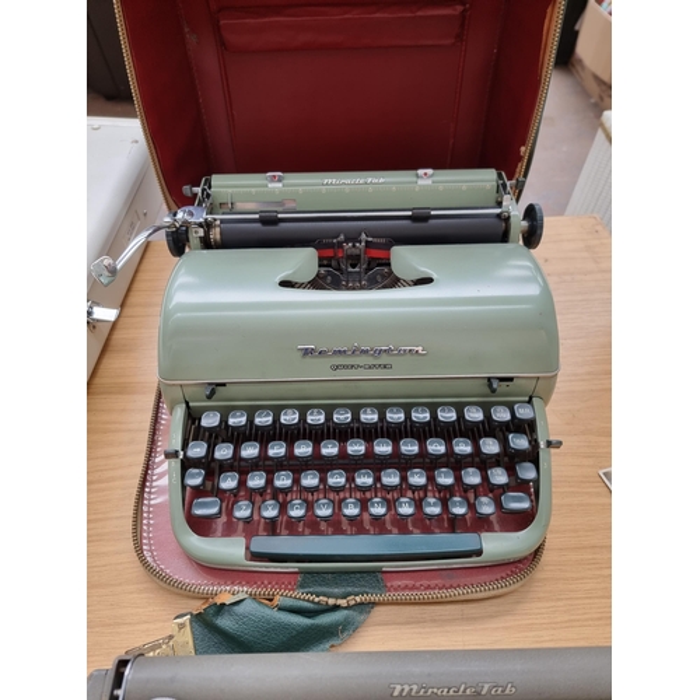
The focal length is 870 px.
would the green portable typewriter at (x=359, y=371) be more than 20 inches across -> nope
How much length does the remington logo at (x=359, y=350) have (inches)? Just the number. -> 3.6
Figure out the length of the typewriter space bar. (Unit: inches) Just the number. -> 6.4
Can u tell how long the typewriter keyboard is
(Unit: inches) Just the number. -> 10.1
